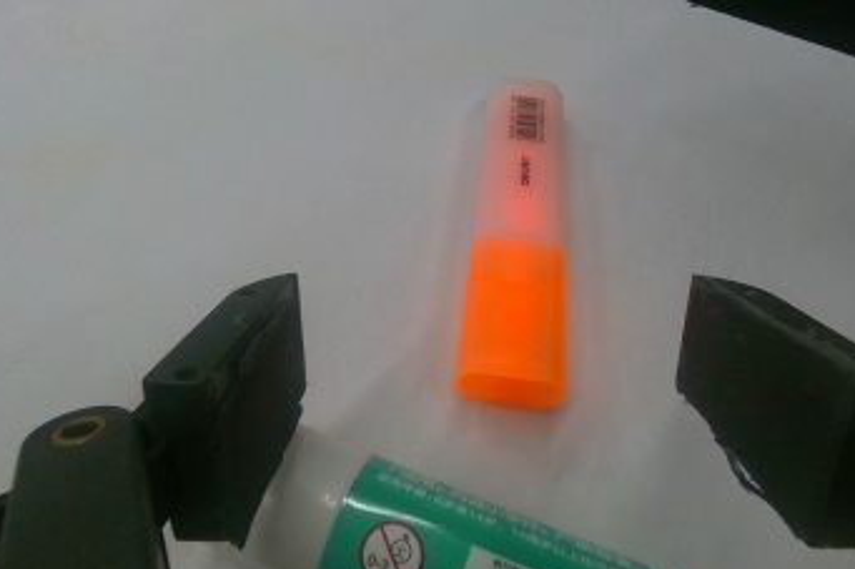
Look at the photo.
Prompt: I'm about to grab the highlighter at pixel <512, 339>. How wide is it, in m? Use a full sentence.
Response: The true width of the highlighter at pixel <512, 339> is 0.023 metres.

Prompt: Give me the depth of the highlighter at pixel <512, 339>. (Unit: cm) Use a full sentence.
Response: The range from the camera to the highlighter at pixel <512, 339> is 12.0 centimetres.

